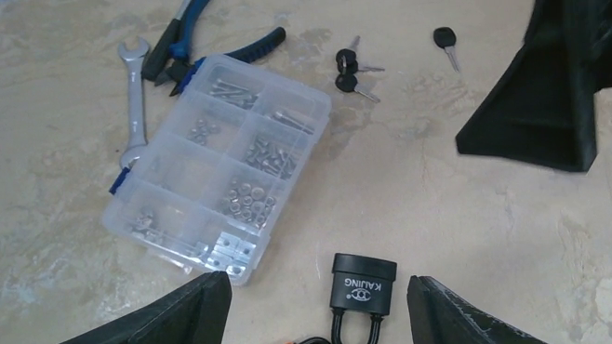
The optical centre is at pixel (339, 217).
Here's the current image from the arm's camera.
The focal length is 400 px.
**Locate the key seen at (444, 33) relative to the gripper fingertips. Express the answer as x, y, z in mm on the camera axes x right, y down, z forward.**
(134, -245, 328)

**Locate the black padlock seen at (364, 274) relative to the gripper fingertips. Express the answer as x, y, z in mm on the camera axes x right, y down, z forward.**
(30, 25, 198)

